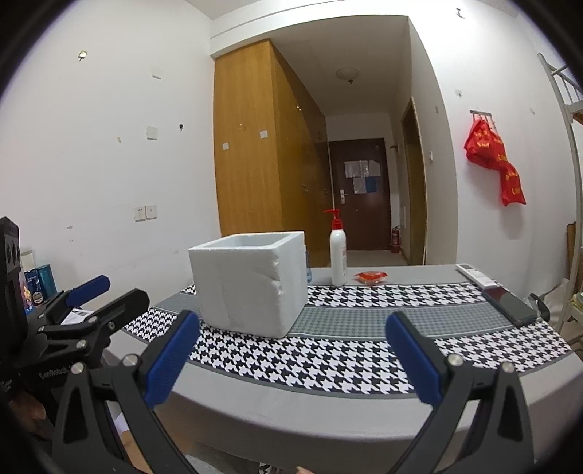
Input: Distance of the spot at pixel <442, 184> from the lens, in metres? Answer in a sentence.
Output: The camera is separated from the spot at pixel <442, 184> by 1.386 m.
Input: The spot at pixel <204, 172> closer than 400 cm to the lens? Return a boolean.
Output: true
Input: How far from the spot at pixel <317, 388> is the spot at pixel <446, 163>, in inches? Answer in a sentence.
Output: Between the spot at pixel <446, 163> and the spot at pixel <317, 388>, the distance is 65.0 in.
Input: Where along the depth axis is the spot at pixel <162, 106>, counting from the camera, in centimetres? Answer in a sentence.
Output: The z-distance from the camera to the spot at pixel <162, 106> is 112.5 cm.
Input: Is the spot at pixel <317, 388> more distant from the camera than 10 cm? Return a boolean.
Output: true
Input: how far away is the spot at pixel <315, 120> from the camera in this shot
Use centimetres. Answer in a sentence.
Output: The spot at pixel <315, 120> sits 291.3 cm from the camera.
